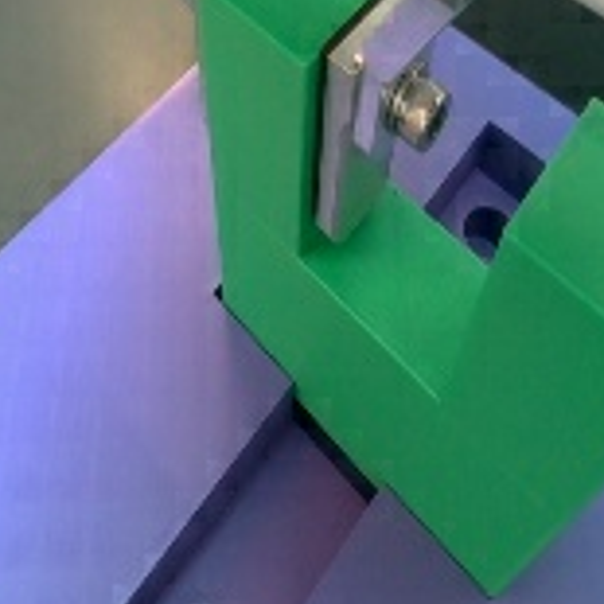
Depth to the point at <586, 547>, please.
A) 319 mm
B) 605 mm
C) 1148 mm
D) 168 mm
D)
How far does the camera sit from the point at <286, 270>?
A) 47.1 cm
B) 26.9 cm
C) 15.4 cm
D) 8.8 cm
C)
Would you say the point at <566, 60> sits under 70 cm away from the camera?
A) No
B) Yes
B)
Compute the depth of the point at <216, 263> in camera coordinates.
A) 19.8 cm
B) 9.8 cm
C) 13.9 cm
A)
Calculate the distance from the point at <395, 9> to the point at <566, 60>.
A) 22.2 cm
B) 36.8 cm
A)
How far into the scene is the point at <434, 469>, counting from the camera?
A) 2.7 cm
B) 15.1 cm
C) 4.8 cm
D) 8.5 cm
B)
